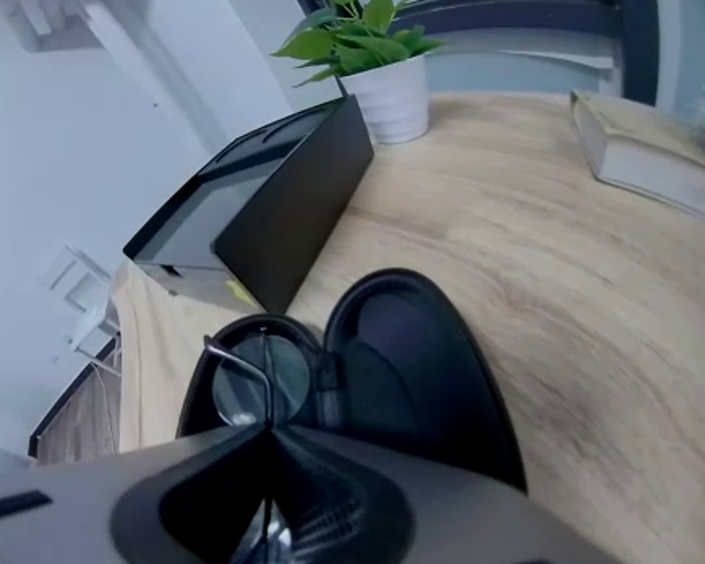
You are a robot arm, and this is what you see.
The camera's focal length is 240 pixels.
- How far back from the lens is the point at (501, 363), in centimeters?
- 12.2 cm from the camera.
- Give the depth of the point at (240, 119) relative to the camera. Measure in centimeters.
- Around 99.9 cm.
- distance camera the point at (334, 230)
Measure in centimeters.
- 22.8 cm or so.
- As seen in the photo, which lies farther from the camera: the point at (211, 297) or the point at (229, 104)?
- The point at (229, 104), it's more distant.
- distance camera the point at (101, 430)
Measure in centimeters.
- That's 86.7 cm.
